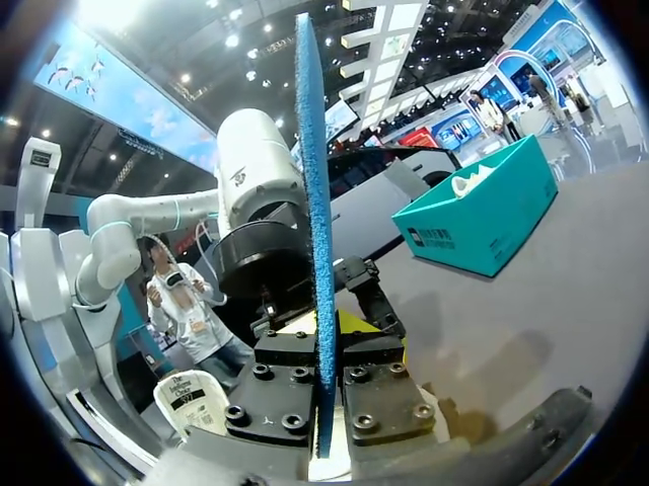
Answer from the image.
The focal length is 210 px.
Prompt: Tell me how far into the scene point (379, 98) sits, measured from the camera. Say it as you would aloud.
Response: six thousand seven hundred eleven millimetres

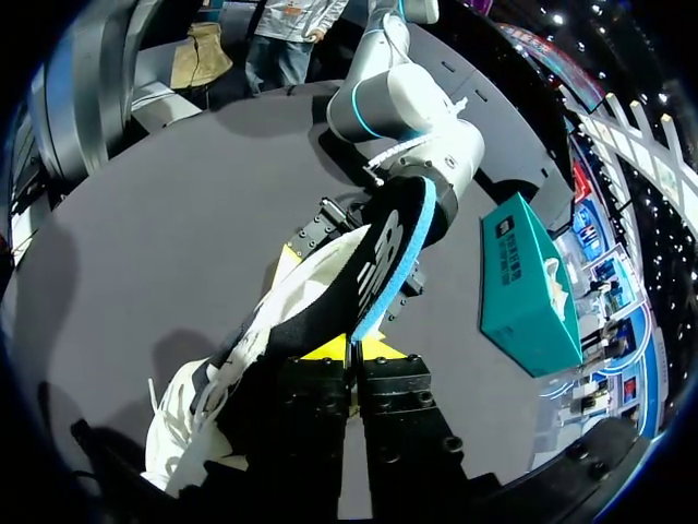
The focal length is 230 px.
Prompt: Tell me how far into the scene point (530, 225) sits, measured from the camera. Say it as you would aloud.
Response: three hundred seventy-eight millimetres

